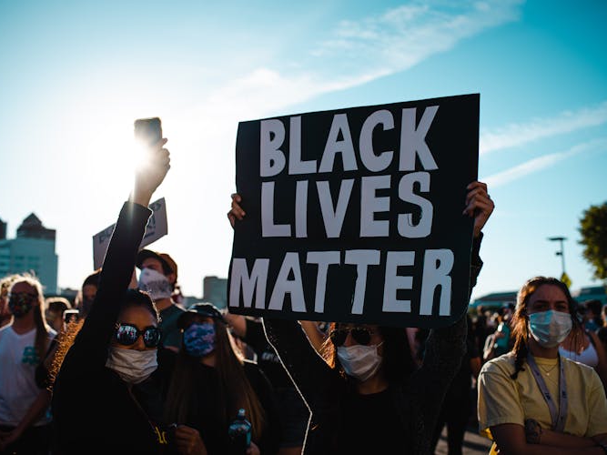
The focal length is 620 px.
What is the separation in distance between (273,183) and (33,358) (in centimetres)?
322

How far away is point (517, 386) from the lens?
328 cm

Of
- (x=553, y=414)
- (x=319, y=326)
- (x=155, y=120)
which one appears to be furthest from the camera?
(x=319, y=326)

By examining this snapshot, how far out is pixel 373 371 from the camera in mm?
2982

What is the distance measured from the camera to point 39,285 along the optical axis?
5.52 m

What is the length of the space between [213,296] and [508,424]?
27.7 ft

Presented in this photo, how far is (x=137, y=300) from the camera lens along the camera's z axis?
2863 mm

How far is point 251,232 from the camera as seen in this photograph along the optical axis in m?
3.18

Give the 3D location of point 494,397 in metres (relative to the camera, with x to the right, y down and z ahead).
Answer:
(1.00, 0.89, 3.24)

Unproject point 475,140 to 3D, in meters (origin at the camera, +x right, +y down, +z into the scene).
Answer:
(0.77, -0.39, 2.78)

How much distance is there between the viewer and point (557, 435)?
3.12m

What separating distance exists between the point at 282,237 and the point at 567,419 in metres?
1.74

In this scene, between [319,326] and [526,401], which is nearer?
[526,401]

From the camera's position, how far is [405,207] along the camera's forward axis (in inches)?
112

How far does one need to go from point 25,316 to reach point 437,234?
405 cm

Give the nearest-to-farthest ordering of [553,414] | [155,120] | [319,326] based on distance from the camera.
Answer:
[155,120]
[553,414]
[319,326]

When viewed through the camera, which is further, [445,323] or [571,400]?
[571,400]

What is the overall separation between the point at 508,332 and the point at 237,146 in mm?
6796

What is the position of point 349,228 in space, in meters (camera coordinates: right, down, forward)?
(0.22, 0.01, 2.97)

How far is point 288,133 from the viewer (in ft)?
10.5

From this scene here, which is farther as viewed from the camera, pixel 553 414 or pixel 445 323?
pixel 553 414

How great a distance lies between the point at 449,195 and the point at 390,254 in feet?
1.23

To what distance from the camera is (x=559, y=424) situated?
10.4 feet
